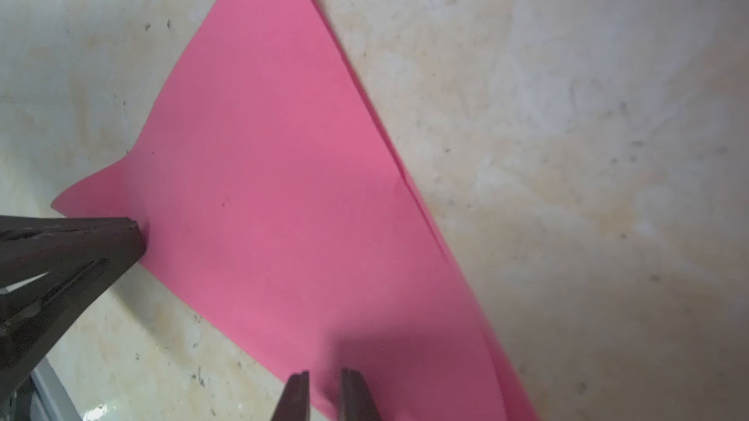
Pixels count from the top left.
**left shift needed to align gripper with the paper near (262, 183)? Reply YES or NO.**
YES

**remaining end effector advance to the paper near (262, 183)? Roughly is fine. Answer in a sentence.**
The approach-axis offset between the TCP and the paper near (262, 183) is 4 centimeters.

